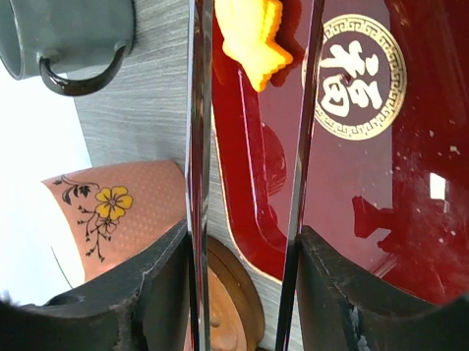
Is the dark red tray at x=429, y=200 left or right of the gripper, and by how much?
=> right: 7.8 cm
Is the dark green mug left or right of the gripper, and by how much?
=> left: 12.9 cm
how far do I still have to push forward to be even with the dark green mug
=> about 17.3 cm
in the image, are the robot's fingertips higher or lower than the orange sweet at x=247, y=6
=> lower
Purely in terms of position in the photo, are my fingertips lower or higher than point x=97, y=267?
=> higher
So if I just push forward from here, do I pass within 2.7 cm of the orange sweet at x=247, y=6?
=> no
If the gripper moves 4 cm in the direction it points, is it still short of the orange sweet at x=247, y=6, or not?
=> yes
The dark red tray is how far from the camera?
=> about 16.4 cm
